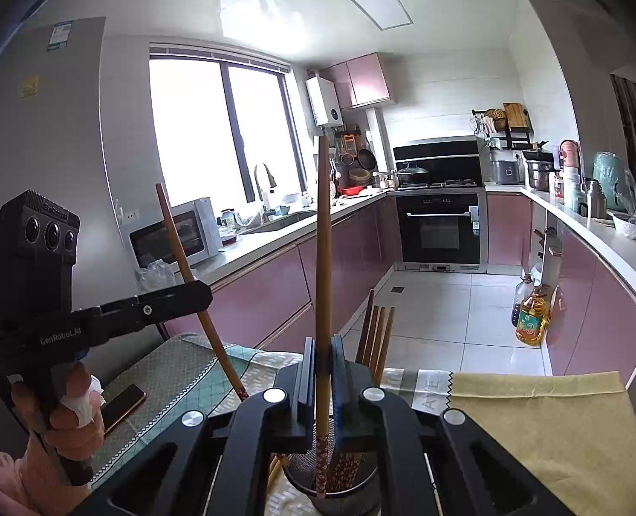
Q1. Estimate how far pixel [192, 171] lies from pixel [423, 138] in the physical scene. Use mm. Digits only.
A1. 2202

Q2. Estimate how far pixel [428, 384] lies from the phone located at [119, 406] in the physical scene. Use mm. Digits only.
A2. 570

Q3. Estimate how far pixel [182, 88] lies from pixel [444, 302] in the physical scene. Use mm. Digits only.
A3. 2424

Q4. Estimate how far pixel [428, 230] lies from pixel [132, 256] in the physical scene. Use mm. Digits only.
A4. 2210

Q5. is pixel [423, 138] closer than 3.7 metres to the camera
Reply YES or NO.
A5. YES.

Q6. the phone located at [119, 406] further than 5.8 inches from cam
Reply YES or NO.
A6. YES.

